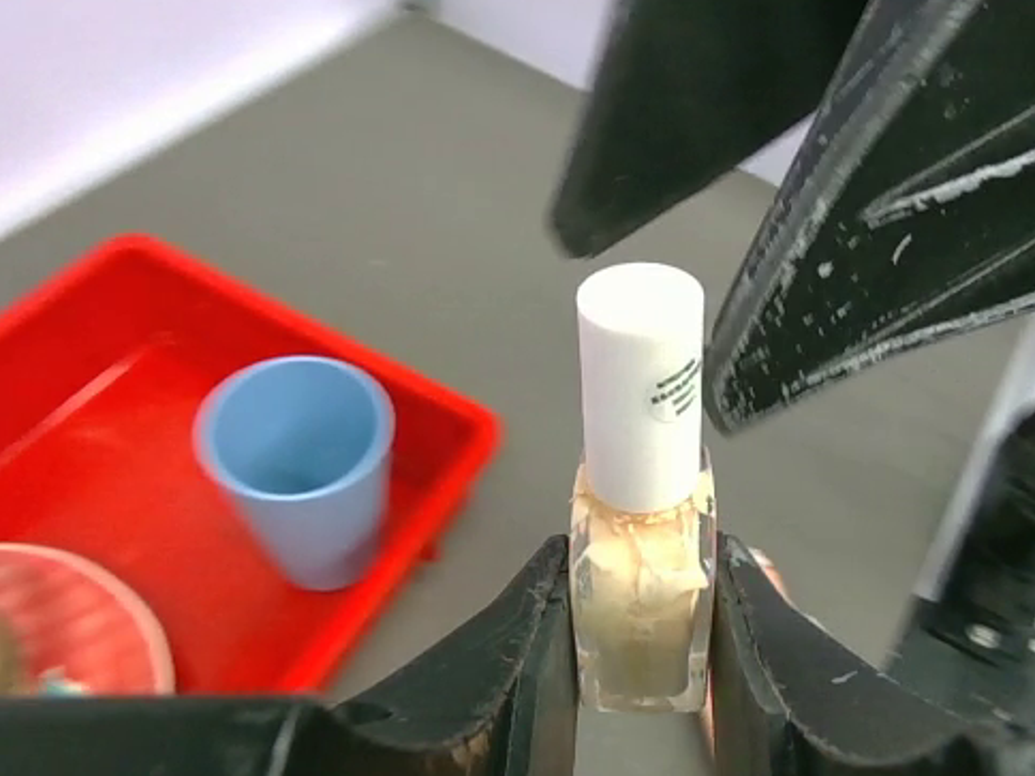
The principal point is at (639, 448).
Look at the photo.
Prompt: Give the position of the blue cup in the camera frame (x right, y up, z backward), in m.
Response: [-0.193, 0.010, -0.466]

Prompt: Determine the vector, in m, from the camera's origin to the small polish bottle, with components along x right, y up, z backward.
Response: [0.001, -0.004, -0.111]

